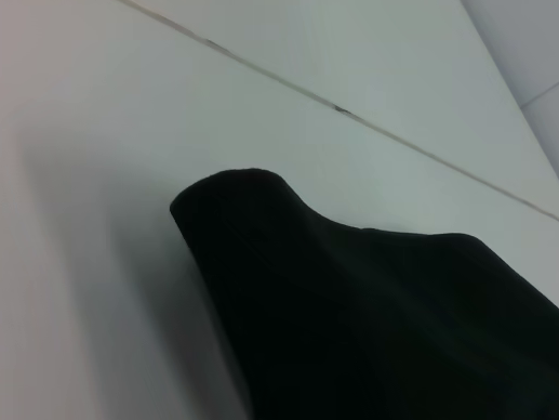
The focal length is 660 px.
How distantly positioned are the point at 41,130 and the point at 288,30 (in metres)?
0.234

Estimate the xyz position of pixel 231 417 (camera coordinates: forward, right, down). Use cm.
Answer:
(21.4, -1.5, 6.7)

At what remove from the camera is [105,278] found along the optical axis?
0.670 feet

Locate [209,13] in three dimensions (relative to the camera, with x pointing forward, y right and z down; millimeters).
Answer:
(349, -37, -104)

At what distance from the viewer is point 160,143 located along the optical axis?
261 mm

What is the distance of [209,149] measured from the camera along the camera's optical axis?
11.18 inches

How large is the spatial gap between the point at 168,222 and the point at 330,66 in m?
0.238

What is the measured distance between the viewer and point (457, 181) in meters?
0.520

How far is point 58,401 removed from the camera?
6.77 inches

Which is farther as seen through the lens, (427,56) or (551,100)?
(551,100)

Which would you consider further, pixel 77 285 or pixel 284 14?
pixel 284 14

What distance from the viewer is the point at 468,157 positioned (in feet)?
1.878

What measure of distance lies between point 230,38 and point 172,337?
0.194 m

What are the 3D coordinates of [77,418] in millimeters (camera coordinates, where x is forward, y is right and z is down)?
(173, -53, 54)

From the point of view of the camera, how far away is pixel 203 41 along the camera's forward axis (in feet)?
1.085

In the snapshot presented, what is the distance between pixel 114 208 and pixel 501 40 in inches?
30.52

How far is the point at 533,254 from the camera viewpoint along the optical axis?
0.563 m

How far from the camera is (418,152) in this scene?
489 mm

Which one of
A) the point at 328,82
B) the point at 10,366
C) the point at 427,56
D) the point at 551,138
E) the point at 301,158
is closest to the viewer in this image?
the point at 10,366

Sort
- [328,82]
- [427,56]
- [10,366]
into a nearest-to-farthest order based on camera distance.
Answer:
1. [10,366]
2. [328,82]
3. [427,56]

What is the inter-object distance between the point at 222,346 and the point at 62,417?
0.223ft

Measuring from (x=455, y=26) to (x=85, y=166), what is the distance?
680 mm

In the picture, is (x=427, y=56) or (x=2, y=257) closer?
(x=2, y=257)
